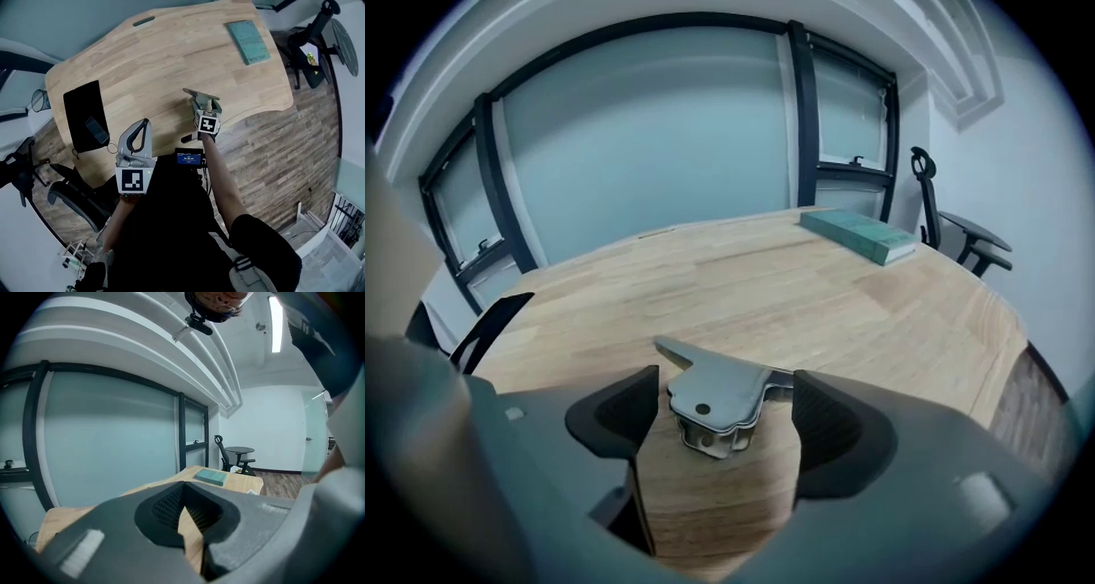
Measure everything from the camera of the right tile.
The z-distance from the camera to point (851, 259) is twenty-seven centimetres.
From the lens, point (736, 176) is about seventy-eight centimetres away.
Point (673, 260) has a depth from the camera of thirty-three centimetres.
The distance between the camera and point (622, 363) comes out to fifteen centimetres.
Measured point to point, point (585, 289) and point (673, 260) are eighteen centimetres apart.
Point (585, 289) has a depth from the camera of twenty-eight centimetres.
